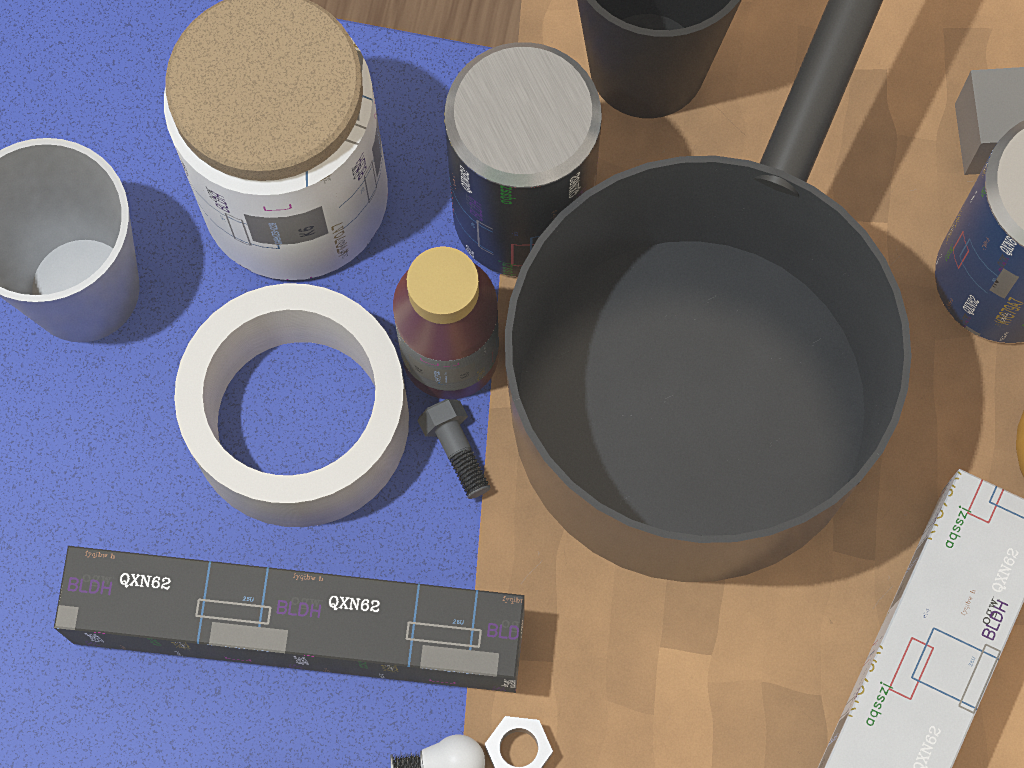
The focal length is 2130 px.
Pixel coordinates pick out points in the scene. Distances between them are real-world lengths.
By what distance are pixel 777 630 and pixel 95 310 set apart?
1.099ft

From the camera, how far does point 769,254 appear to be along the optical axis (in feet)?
3.251

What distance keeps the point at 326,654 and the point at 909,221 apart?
0.344m

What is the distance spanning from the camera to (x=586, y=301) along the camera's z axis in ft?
3.257

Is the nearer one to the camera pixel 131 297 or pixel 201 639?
pixel 201 639

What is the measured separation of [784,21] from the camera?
103.7cm

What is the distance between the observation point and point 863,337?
0.961 meters

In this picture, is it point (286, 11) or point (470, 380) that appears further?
point (470, 380)

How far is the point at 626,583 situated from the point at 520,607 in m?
0.067

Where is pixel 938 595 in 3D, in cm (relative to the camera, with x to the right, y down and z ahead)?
(18.4, 9.1, 91.8)

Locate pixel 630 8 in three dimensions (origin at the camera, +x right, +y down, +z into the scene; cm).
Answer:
(5.7, -18.1, 102.7)

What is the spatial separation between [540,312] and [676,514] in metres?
0.111

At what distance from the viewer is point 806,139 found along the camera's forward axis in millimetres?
915

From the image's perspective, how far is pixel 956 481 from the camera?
93.2 centimetres

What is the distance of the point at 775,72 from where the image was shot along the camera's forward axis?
1029mm

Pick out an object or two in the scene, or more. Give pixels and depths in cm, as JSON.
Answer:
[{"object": "jar", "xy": [278, 135], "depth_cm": 87.8}, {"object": "block", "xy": [987, 112], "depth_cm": 98.1}]

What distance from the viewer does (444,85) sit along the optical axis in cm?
103.0
